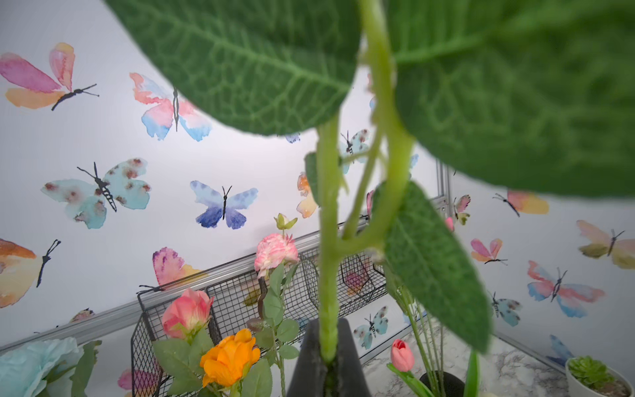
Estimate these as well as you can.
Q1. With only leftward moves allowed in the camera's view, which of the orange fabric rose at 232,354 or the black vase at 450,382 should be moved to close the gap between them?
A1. The black vase

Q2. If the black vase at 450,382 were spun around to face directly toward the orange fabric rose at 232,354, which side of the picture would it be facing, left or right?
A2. Left

